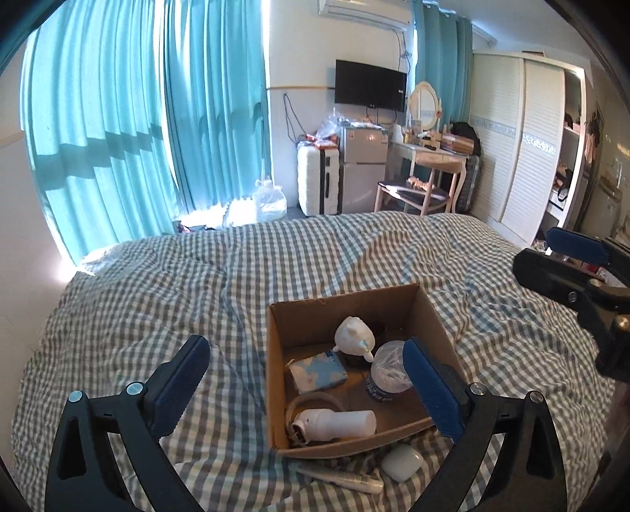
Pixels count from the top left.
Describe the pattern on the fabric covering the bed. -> It has a small gingham-style check in dark and light tones.
Tell me the distance between the camera and the bed at (158, 299). -> 386 mm
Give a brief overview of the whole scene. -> This is a bedroom with an open cardboard box of small items sitting on a bed, and dark gripper parts reaching in from the edges. Behind the bed are turquoise curtains, a suitcase, a small fridge, a wall-mounted screen and a dressing table with a mirror. A white wardrobe with sliding doors stands partly open on the right.
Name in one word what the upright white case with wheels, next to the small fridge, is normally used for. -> Travel
